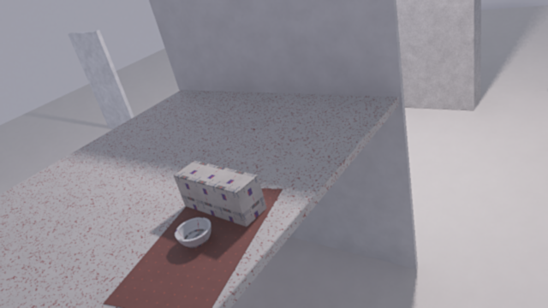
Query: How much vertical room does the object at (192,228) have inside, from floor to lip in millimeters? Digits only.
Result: 26
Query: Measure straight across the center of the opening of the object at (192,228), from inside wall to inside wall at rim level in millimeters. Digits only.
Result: 68
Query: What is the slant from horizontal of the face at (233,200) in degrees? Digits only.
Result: 90
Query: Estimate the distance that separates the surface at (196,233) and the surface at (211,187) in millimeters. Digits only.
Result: 104
